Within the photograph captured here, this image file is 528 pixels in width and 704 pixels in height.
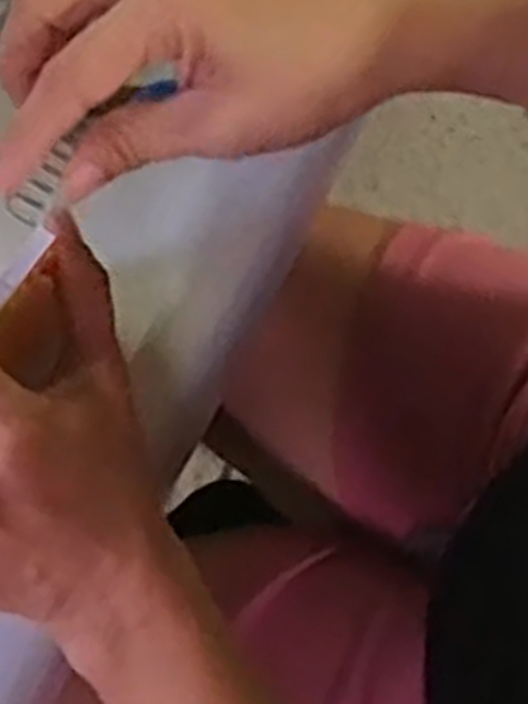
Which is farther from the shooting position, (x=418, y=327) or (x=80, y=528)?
(x=418, y=327)

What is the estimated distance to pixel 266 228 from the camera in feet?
1.384

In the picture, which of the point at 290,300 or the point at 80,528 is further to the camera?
the point at 290,300

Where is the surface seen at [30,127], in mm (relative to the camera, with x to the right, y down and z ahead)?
(-68, -65, 320)

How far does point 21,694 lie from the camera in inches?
15.40

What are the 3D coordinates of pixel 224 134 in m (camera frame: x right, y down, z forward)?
(-0.012, -0.065, 0.333)

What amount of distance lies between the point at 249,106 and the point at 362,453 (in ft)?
0.908

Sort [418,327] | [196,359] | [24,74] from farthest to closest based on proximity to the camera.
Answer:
1. [418,327]
2. [196,359]
3. [24,74]

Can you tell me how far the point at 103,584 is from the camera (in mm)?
350

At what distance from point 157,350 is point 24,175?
9.9cm

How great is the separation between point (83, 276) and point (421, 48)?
0.127 meters

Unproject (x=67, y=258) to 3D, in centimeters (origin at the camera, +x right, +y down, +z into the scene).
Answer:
(-6.3, -3.0, 35.5)

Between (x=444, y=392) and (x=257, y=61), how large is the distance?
0.276m

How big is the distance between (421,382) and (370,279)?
5.6cm

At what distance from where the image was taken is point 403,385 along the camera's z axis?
1.856 feet

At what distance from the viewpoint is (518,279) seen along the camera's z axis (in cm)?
59.2

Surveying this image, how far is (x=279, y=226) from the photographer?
42.3 centimetres

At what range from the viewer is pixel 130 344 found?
405 mm

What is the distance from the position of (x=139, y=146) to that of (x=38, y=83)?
0.037 meters

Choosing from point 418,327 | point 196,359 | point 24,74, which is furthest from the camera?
point 418,327

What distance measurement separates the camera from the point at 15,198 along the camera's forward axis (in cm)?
33.6

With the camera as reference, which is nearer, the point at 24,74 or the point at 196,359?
the point at 24,74

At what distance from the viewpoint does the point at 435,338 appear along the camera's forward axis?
1.840 ft
